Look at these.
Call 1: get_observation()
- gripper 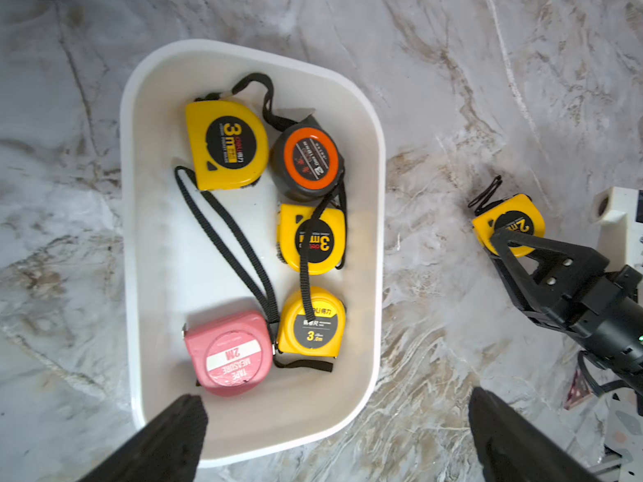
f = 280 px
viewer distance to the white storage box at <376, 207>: 0.211 m
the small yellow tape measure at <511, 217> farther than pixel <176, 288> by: 0.054 m
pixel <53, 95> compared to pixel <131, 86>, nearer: Pixel <131, 86>
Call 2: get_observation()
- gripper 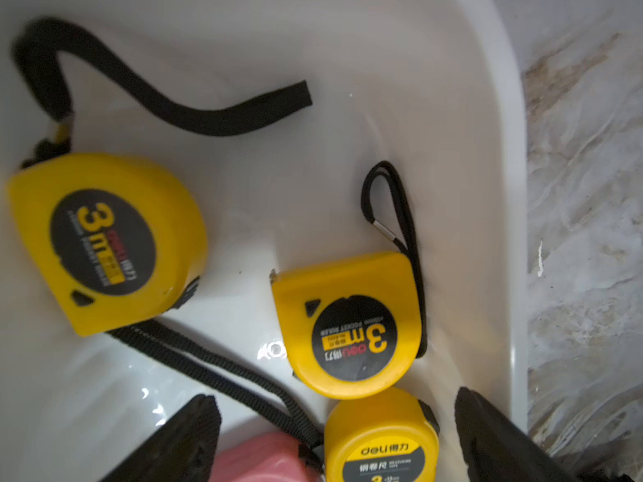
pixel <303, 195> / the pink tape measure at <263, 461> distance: 0.122 m
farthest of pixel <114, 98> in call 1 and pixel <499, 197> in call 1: Pixel <499, 197> in call 1
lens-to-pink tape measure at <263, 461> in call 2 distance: 0.135 m
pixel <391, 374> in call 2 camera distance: 0.113 m
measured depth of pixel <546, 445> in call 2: 0.165 m
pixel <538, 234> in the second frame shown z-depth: 0.133 m
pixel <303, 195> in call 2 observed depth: 0.121 m
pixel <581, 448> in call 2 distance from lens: 0.167 m
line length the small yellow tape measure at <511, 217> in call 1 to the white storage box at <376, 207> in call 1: 0.170 m
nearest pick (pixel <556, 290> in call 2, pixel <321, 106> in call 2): Pixel <321, 106> in call 2
